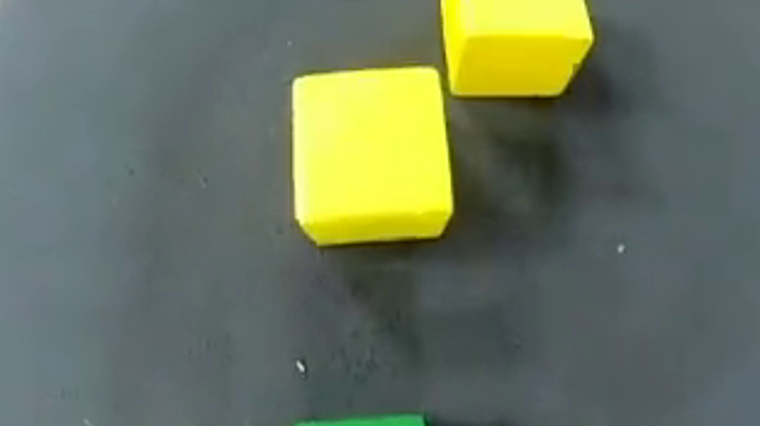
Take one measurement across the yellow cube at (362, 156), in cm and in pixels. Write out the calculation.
True size ≈ 2.9 cm
Edges: (294, 161), (447, 150)
Apparent size = √((447 - 294)² + (161 - 150)²) = 153 px
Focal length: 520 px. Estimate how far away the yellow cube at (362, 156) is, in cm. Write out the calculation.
Distance from the camera = focal length × true size / apparent size = 520 × 2.9 / 153 = 9.9 cm
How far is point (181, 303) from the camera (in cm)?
12.1
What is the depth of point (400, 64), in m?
0.13
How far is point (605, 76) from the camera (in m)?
0.13
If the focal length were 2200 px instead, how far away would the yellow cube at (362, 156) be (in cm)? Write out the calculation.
Distance from the camera = focal length × true size / apparent size = 2200 × 2.9 / 153 = 41.7 cm
